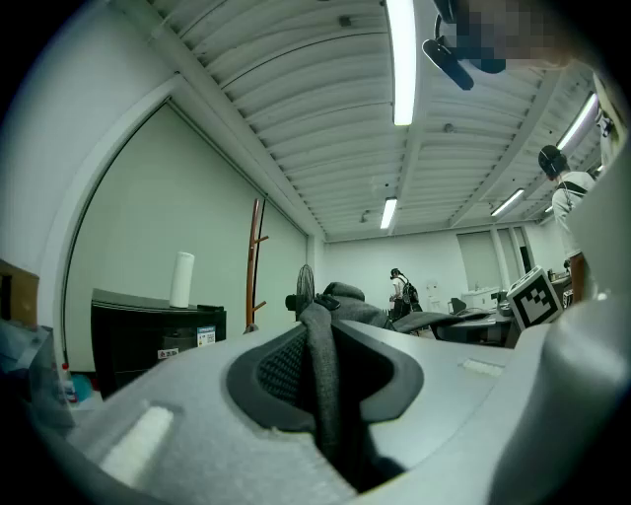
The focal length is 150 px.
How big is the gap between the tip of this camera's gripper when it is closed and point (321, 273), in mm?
3844

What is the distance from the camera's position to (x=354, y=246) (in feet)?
13.65

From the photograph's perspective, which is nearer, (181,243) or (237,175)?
(181,243)

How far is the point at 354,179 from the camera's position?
2.31 meters

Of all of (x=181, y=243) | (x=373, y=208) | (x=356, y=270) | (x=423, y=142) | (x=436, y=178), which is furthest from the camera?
(x=356, y=270)

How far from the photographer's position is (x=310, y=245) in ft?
11.90

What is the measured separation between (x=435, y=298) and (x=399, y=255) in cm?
147.0

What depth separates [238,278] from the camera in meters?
1.53

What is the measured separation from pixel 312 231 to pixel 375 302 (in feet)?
7.94

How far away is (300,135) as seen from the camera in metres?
1.58

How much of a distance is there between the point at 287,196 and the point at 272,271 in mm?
1255

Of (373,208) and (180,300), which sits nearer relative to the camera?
(180,300)

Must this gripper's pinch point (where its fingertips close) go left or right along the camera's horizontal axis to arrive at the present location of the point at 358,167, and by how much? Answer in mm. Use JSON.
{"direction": "right", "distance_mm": 636}

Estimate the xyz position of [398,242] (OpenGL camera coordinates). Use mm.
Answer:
(2286, 204, -3815)

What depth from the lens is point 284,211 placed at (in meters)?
2.68

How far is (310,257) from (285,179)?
6.184 ft

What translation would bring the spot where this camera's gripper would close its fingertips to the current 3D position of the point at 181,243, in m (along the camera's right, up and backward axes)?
(-1.100, 0.105, -0.856)

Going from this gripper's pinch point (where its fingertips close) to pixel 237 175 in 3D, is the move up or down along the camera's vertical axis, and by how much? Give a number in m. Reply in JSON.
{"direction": "up", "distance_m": 0.980}

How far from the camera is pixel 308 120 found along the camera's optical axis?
4.566 ft

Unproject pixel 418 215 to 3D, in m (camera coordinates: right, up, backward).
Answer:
(2.529, 0.843, -3.217)

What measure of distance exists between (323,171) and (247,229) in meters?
1.44

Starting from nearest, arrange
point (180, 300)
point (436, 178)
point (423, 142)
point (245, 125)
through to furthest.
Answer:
point (180, 300) < point (245, 125) < point (423, 142) < point (436, 178)

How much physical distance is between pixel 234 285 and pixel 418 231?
14.270 ft

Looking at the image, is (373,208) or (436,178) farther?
(373,208)

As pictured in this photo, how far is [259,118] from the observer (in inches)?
51.91

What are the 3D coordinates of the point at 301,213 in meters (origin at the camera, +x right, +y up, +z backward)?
(-0.302, 0.719, -2.904)

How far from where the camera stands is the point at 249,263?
0.79 meters
